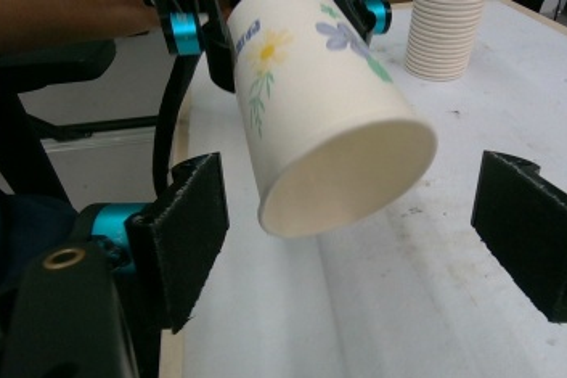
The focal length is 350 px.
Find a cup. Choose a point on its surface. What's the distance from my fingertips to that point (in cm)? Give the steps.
Where the fingertips would meet: pixel (350, 212), depth ≈ 11.2 cm
Cup: pixel (444, 20), depth ≈ 34.9 cm
Ahead = object depth - fingertip depth = 34.9 - 11.2 = 23.7 cm
Right of the fingertips ≈ 11.3 cm
Down from the fingertips ≈ -18.0 cm
Distance = √(ahead² + right² + down²) = √(23.7² + 11.3² + (-18.0)²) = 31.8 cm
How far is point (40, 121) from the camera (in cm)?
133.1
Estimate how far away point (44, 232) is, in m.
0.294
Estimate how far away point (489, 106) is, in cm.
35.2
